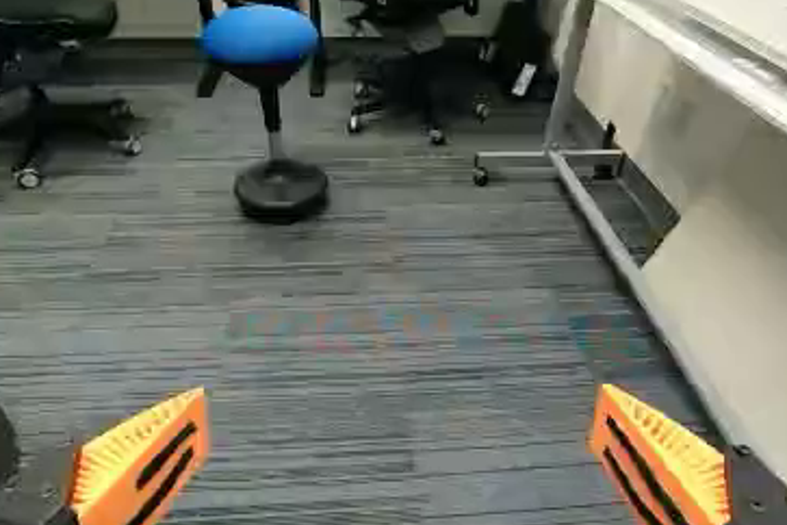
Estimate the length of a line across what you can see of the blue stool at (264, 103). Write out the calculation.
Actual size ≈ 62.0 cm
Edge pixels: (257, 5), (273, 221)
Apparent size = √((273 − 257)² + (221 − 5)²) = 217 px
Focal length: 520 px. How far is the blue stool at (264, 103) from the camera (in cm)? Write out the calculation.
Depth = focal length × actual size / apparent size = 520 × 62.0 / 217 = 148.6 cm
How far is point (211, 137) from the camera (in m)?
2.177
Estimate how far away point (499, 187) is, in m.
1.917
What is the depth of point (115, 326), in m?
1.363
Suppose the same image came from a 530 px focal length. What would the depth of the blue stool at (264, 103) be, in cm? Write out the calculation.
Depth = focal length × actual size / apparent size = 530 × 62.0 / 217 = 151.4 cm
